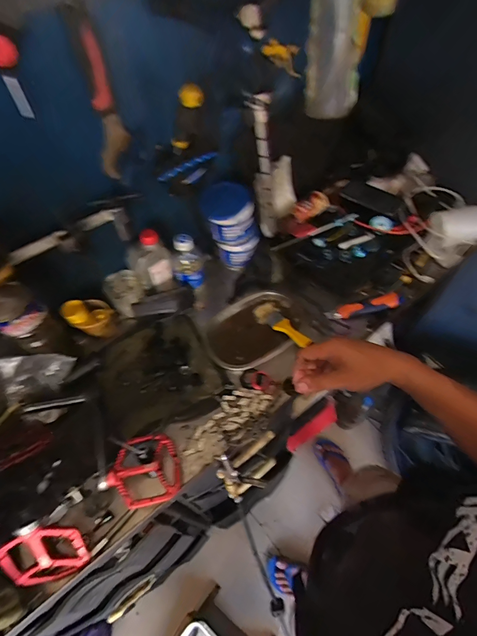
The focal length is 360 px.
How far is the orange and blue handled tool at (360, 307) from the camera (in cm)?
76.9
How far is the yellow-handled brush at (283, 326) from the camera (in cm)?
74.9
